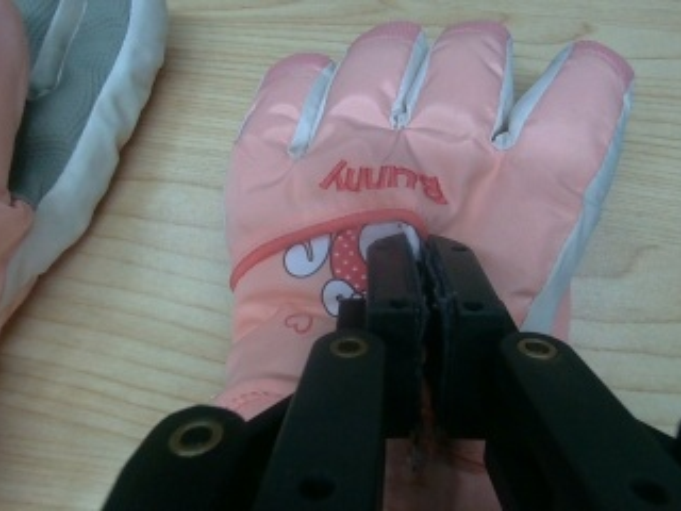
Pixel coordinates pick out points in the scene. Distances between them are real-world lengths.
point-to-point distance point (473,43)–point (284,152):
0.07 m
farther from lens, point (90,39) or point (458,392):
point (90,39)
nearer item, point (284,152) vs point (328,290):
point (328,290)
more distant: point (343,335) or point (654,237):
point (654,237)
